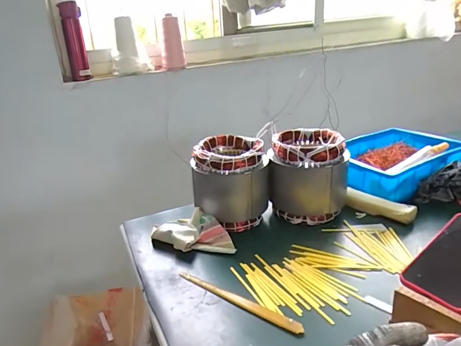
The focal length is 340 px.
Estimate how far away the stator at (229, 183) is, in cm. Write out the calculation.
Opposite edges: (231, 134), (231, 232)
True span ≈ 20.3 cm
Apparent span = 232 − 134 = 98 px
Distance from the camera = focal length × true span ÷ apparent span = 340 × 20.3 ÷ 98 = 70.4 cm
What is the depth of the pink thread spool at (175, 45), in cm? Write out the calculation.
Opposite edges: (171, 13), (173, 70)
True span ≈ 18.3 cm
Apparent span = √((173 − 171)² + (70 − 13)²) = 57 px
Distance from the camera = focal length × true span ÷ apparent span = 340 × 18.3 ÷ 57 = 109.2 cm
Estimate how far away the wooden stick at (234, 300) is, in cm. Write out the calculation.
Opposite edges: (180, 276), (304, 331)
True span ≈ 20.7 cm
Apparent span = √((304 − 180)² + (331 − 276)²) = 136 px
Distance from the camera = focal length × true span ÷ apparent span = 340 × 20.7 ÷ 136 = 51.8 cm
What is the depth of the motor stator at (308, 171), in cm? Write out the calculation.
Opposite edges: (309, 128), (310, 225)
True span ≈ 20.7 cm
Apparent span = √((310 − 309)² + (225 − 128)²) = 97 px
Distance from the camera = focal length × true span ÷ apparent span = 340 × 20.7 ÷ 97 = 72.6 cm
